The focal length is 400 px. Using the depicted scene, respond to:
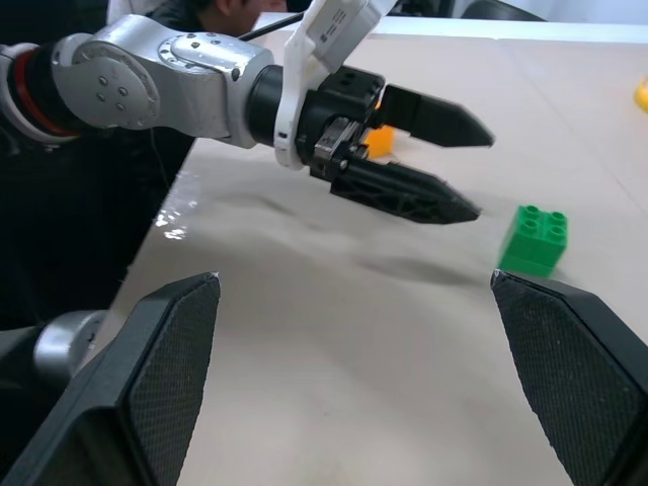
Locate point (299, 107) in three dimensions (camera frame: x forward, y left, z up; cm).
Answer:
(21.8, 0.9, 7.2)

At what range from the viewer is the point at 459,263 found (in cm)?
27.6

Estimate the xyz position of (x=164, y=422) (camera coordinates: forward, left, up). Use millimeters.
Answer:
(67, 26, -31)

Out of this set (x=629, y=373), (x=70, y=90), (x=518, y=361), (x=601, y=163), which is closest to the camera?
(x=629, y=373)

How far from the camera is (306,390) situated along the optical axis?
0.209 metres

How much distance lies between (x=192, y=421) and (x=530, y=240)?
233mm

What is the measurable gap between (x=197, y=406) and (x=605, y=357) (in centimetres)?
7.6

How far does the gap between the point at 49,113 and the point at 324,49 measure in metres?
0.192

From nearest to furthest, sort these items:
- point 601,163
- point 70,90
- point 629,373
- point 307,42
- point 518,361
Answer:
1. point 629,373
2. point 518,361
3. point 307,42
4. point 70,90
5. point 601,163

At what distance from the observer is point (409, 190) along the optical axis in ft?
0.699

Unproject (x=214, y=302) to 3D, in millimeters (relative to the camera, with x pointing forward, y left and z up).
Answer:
(97, 25, -15)

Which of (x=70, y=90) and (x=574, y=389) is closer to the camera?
(x=574, y=389)

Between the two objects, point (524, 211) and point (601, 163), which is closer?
point (524, 211)

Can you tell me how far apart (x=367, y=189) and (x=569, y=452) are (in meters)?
0.163

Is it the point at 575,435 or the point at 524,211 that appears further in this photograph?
the point at 524,211

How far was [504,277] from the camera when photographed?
98 mm

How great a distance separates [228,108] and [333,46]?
0.072 metres

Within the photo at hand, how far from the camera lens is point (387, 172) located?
0.216 metres

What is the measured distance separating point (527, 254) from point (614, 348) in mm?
207

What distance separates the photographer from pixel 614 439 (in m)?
0.063

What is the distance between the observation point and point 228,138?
0.250 metres

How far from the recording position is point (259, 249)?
11.23 inches

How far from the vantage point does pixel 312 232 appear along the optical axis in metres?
0.297
